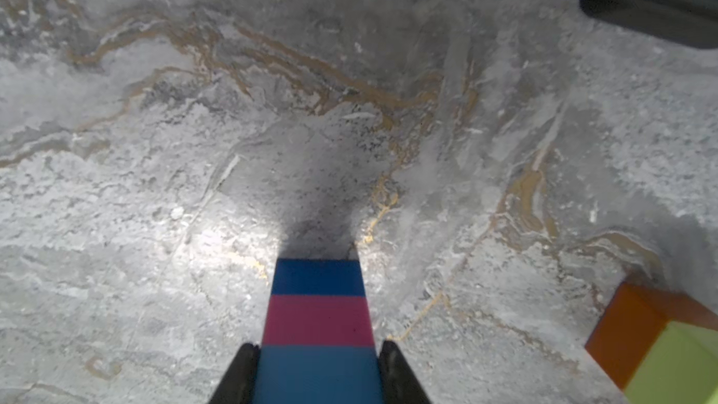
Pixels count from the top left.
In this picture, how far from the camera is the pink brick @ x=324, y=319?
9.4 centimetres.
